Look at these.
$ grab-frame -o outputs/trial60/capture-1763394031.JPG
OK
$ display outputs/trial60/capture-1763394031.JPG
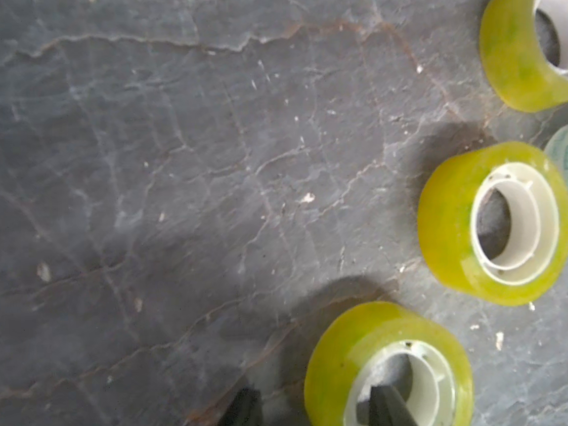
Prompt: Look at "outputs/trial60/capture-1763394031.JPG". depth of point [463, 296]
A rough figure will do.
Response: 11 cm

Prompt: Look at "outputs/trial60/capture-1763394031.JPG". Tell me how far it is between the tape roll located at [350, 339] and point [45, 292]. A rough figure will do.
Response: 8 cm

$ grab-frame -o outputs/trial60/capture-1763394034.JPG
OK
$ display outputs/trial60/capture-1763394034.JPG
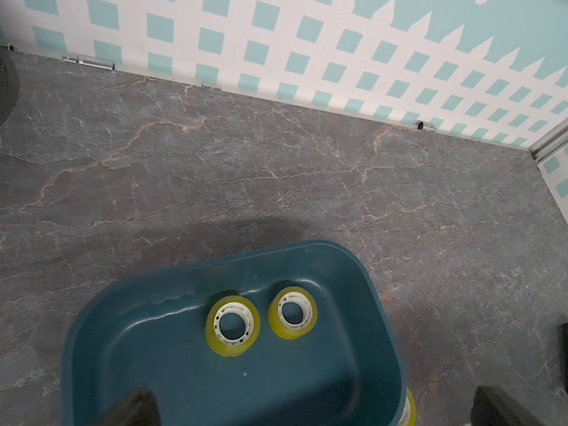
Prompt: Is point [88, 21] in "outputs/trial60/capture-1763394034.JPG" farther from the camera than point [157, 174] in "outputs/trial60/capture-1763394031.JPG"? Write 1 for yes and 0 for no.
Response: 1

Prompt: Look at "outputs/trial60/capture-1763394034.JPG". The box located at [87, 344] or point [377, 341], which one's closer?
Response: the box located at [87, 344]

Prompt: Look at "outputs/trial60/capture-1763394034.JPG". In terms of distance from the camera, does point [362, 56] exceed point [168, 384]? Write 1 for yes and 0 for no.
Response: 1

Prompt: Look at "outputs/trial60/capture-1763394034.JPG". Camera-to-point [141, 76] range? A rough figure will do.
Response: 43 cm

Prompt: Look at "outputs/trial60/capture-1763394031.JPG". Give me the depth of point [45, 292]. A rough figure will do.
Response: 9 cm

